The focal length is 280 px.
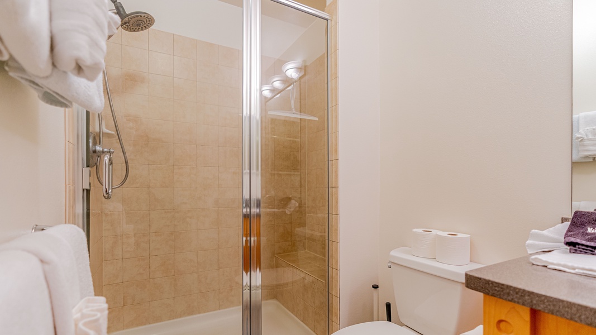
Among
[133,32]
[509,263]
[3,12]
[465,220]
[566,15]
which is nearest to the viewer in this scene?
[3,12]

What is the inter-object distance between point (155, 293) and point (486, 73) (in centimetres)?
205

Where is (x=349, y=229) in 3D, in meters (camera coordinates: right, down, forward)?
(0.30, 0.35, 1.64)

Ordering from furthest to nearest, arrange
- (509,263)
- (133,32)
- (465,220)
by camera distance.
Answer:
(133,32), (465,220), (509,263)

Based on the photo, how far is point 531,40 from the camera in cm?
109

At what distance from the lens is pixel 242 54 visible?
149cm

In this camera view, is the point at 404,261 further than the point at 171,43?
No

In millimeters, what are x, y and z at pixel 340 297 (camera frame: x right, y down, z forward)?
(235, 720, 1579)

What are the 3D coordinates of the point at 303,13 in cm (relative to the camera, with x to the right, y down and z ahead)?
(3, -88, 164)

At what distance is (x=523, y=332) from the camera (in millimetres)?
609

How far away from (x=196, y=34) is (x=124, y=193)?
100cm

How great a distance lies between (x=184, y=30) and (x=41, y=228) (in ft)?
4.59

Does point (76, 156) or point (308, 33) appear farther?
point (308, 33)

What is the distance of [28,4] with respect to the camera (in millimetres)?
351

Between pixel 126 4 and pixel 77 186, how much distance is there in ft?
3.09

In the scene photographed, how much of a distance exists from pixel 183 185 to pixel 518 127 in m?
1.65

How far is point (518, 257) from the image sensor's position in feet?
3.69

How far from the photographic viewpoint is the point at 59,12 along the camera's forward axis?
386 mm

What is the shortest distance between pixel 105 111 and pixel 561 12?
1.98 metres

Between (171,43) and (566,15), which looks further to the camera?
(171,43)

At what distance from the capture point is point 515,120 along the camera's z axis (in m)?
1.13

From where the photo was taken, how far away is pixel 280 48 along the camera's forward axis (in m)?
1.54

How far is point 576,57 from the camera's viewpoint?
98 cm
